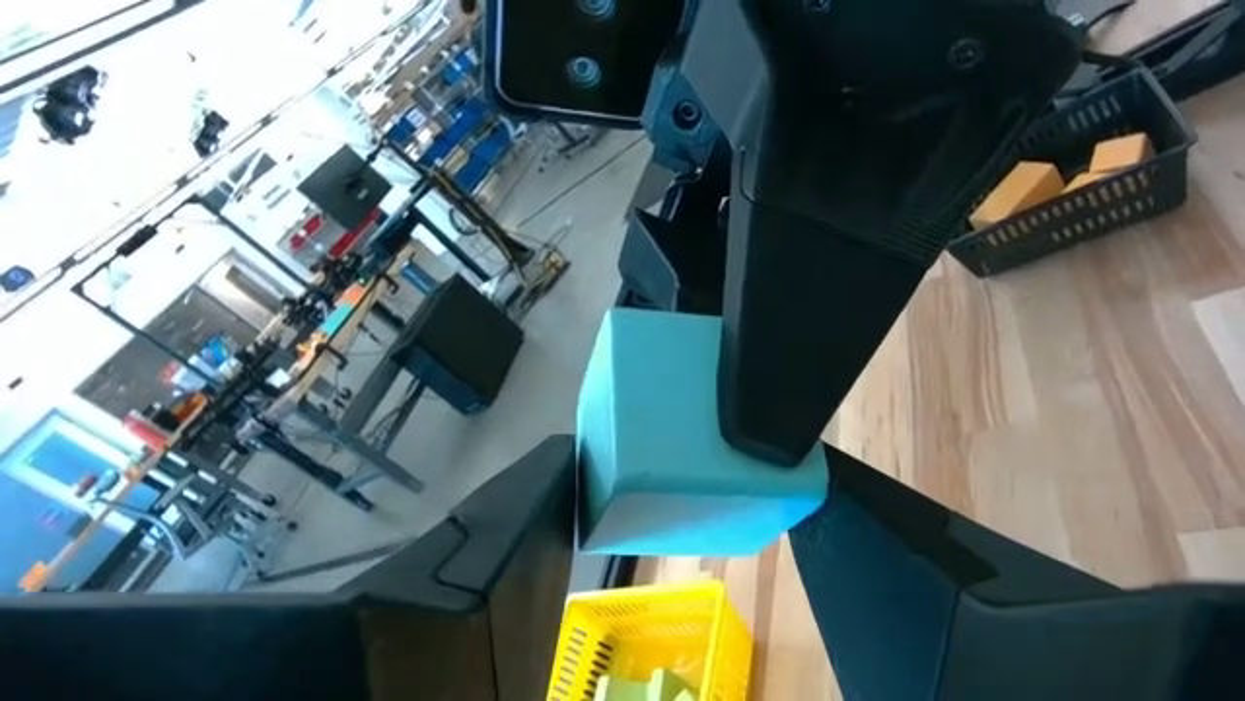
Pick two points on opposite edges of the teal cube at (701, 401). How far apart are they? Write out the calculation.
Physical size ≈ 3.8 cm
Opposite edges: (701, 316), (701, 555)
Size in the image = 555 − 316 = 239 px
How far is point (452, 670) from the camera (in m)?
0.05
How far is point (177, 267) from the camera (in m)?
4.18
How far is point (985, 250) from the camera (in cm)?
47.3
